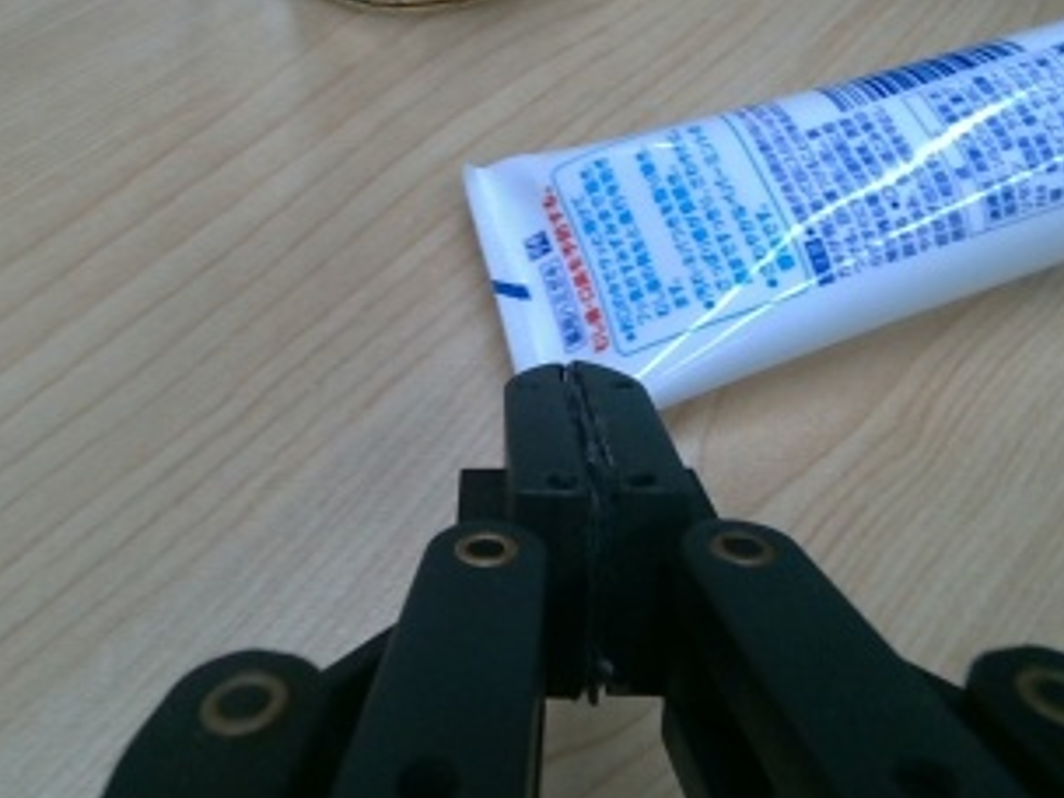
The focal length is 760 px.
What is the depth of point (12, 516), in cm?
12.8
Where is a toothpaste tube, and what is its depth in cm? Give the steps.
Location: (712, 243)
Edges: (846, 85), (903, 312)
Apparent span = √((903 - 846)² + (312 - 85)²) = 234 px
True span ≈ 4.0 cm
Distance from the camera = focal length × true span / apparent span = 760 × 4.0 / 234 = 13.0 cm
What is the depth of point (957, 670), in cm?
11.4
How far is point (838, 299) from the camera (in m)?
0.122
